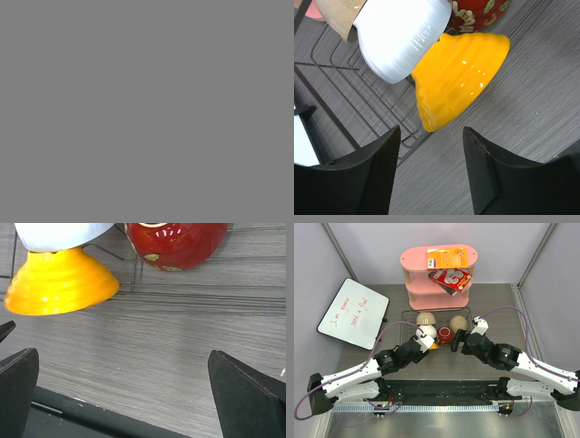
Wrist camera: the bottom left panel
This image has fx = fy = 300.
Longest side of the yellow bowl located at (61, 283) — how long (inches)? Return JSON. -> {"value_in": 4.4}
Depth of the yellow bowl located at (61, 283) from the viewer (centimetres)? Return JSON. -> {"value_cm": 28.7}
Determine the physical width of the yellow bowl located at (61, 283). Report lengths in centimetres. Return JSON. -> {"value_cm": 6.0}
